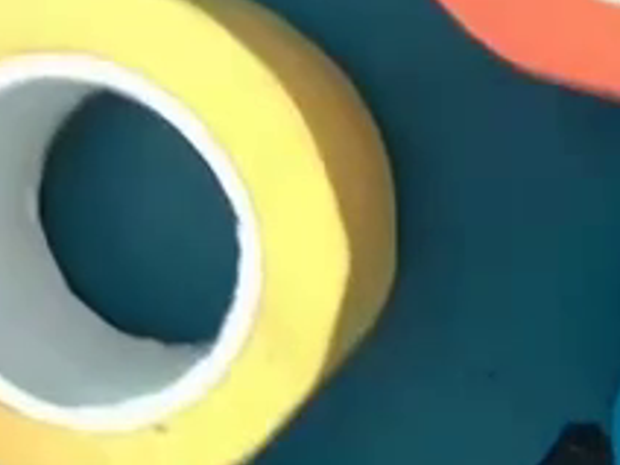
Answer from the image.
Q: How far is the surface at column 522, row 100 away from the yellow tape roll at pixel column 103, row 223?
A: 0.059m
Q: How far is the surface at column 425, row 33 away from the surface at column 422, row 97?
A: 0.008m
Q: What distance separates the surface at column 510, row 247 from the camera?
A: 0.123m
